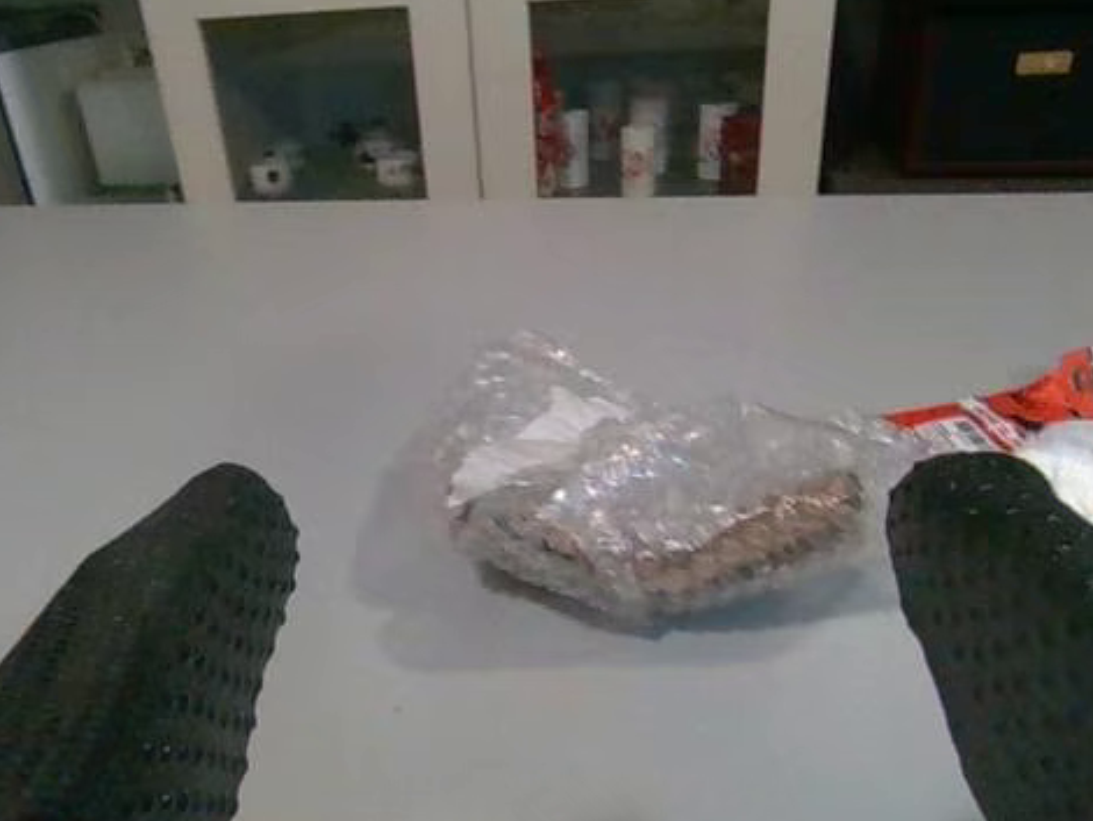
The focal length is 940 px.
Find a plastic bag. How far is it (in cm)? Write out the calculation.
Position in the image: (631, 508)
Endpoints: (435, 444), (861, 552)
Apparent size = √((861 − 435)² + (552 − 444)²) = 439 px
Physical size ≈ 11.6 cm
Distance from the camera = focal length × physical size ÷ apparent size = 940 × 11.6 ÷ 439 = 24.8 cm
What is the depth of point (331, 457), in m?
0.332
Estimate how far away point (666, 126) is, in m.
1.048
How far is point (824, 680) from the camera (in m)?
0.227
